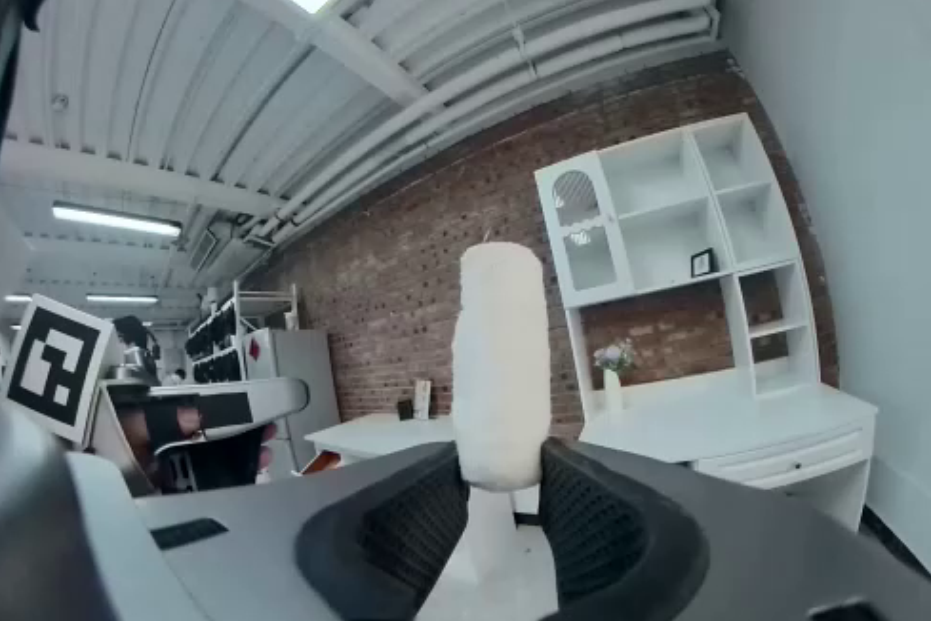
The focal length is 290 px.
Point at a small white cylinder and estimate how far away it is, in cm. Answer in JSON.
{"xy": [501, 366], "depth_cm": 10.1}
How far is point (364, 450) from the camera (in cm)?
124.3
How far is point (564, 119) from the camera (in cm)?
153.6
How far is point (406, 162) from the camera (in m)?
1.957
